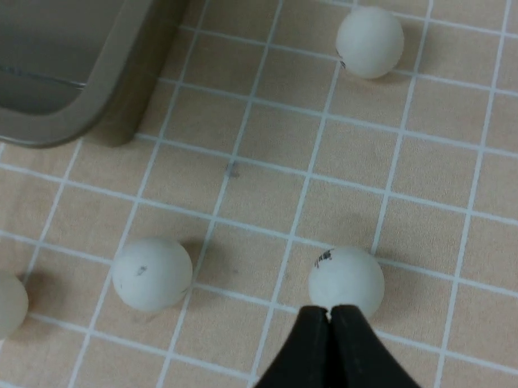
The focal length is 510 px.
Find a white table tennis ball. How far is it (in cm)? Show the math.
Pixel: (369, 37)
Endpoints: (338, 29), (401, 54)
Span in pixels = √((401 - 338)² + (54 - 29)²) = 68 px
Physical span ≈ 3.9 cm
Distance from the camera = focal length × physical span / span in pixels = 510 × 3.9 / 68 = 29.2 cm
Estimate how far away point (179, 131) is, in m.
0.316
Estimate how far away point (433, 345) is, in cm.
27.5
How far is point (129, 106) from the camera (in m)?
0.290
